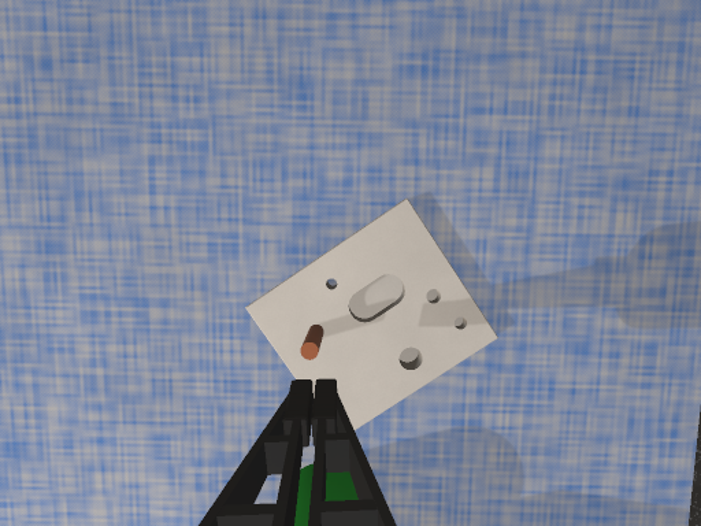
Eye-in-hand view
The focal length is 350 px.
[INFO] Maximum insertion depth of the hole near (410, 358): 0.01 meters
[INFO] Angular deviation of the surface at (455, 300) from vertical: 90°
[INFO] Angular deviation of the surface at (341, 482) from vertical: 2°
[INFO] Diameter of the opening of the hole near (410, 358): 0.01 meters
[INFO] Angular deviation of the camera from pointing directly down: 5°
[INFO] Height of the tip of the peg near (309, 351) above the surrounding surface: 0.03 meters
